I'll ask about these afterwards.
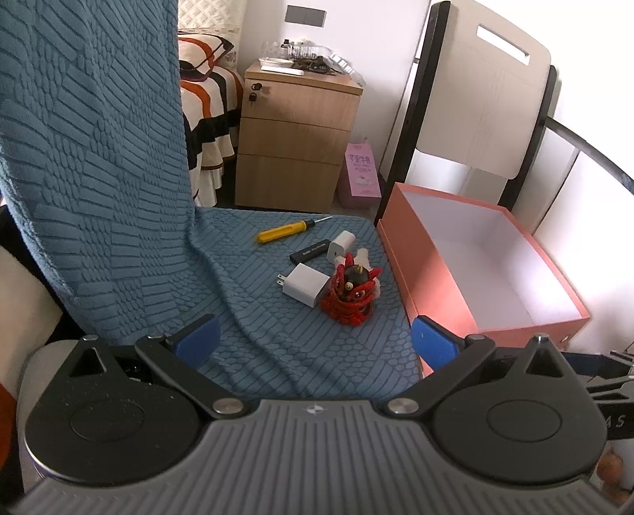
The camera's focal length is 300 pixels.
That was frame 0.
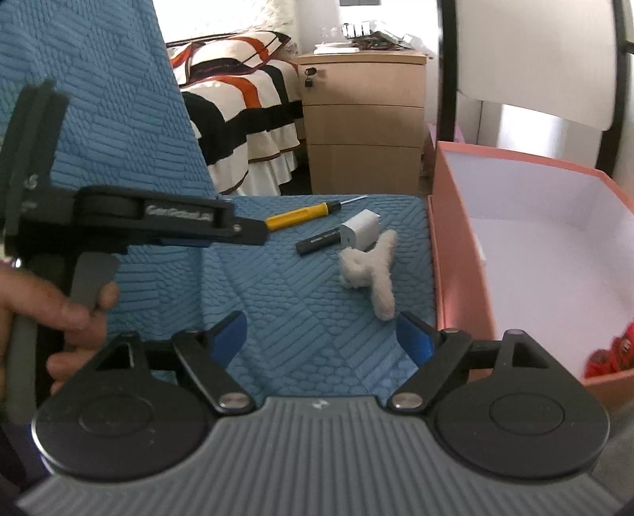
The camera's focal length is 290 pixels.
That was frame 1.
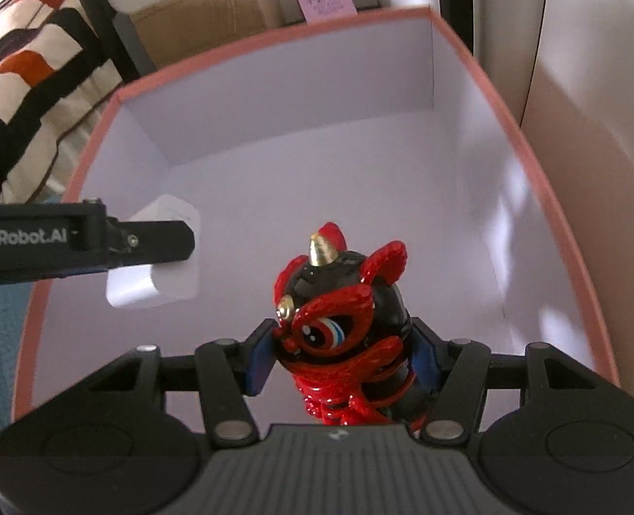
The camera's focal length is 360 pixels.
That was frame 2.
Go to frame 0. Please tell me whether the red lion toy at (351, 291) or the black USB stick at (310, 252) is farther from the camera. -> black USB stick
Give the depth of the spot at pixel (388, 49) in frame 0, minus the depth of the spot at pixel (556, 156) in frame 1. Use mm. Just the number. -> 624
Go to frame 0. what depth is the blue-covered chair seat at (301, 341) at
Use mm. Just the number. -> 376
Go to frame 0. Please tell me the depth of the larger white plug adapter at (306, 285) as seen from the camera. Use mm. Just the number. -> 416
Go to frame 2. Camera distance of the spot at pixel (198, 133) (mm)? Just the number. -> 333
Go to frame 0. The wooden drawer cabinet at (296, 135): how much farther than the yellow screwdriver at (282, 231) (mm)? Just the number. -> 500
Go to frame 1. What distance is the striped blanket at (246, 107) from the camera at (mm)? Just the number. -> 683
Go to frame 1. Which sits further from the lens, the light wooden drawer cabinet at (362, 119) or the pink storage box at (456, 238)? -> light wooden drawer cabinet
